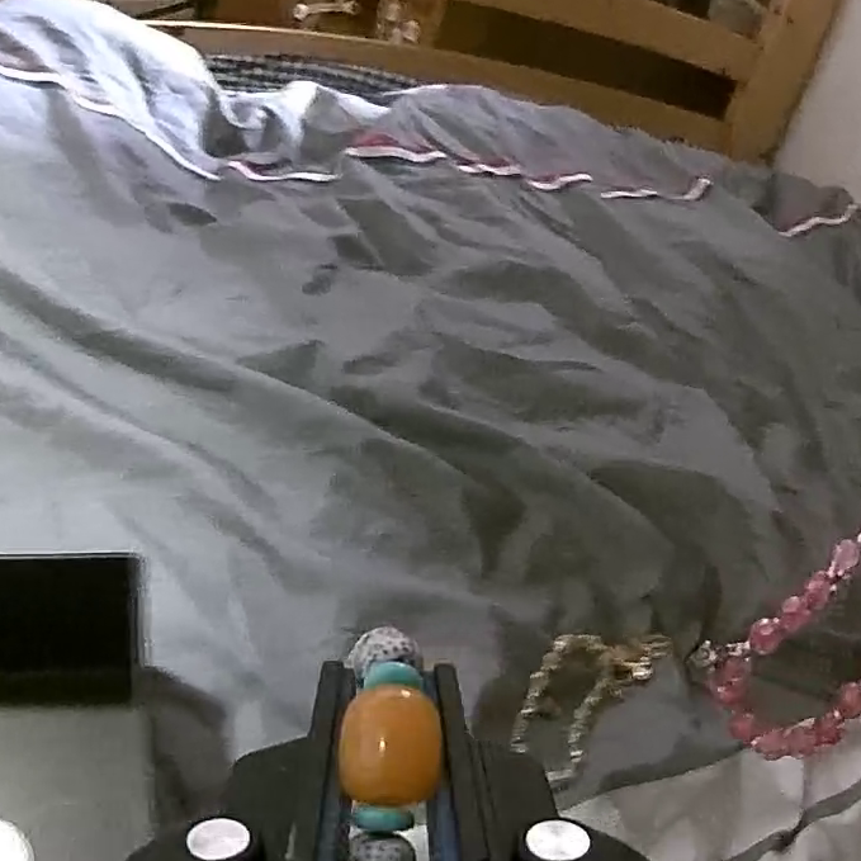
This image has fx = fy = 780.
(1) Depth of the orange bead at pixel (387, 748) from the viewer (cm)? No need to be exact.
Solution: 9
